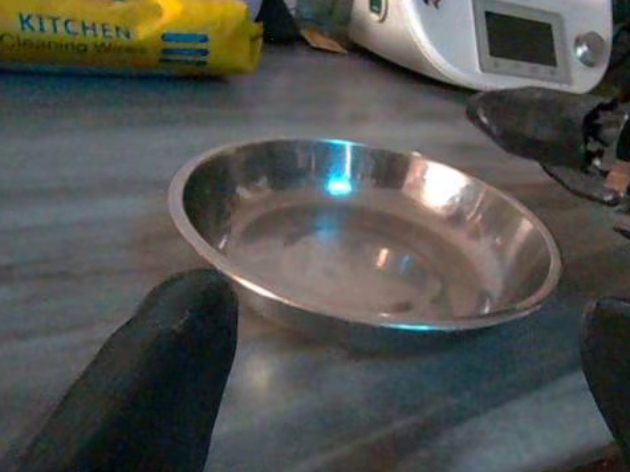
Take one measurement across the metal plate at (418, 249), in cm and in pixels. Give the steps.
Actual size ≈ 14.2 cm
Opposite edges: (171, 213), (558, 270)
Apparent size = √((558 - 171)² + (270 - 213)²) = 391 px
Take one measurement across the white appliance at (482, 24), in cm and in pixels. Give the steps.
Actual size ≈ 29.2 cm
Opposite edges: (350, 24), (612, 24)
Apparent size = 612 - 350 = 262 px
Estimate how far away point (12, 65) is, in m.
0.335
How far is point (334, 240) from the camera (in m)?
0.248
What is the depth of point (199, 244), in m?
0.176
